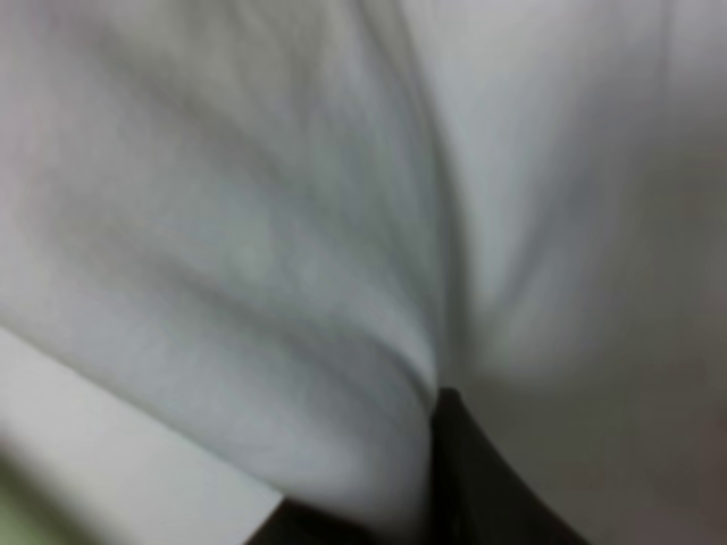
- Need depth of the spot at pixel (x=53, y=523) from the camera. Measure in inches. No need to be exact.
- 7 inches.
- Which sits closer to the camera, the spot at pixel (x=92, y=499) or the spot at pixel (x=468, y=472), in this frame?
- The spot at pixel (x=468, y=472).
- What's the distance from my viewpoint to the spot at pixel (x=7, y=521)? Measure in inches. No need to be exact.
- 7 inches.
